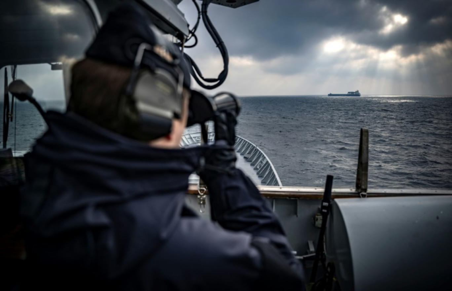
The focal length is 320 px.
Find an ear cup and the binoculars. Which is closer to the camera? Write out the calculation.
Ear cup: pixel (153, 105), depth ≈ 51.7 cm
Binoculars: pixel (210, 106), depth ≈ 81.8 cm
Compare the depths: 51.7 < 81.8
Closer to the camera: ear cup
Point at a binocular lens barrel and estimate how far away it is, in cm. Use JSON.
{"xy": [227, 103], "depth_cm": 91.7}
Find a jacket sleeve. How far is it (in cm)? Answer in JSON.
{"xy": [252, 220], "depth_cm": 73.1}
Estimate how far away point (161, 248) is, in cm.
50.6
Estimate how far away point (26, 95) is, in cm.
130.2
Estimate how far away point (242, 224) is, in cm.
74.0
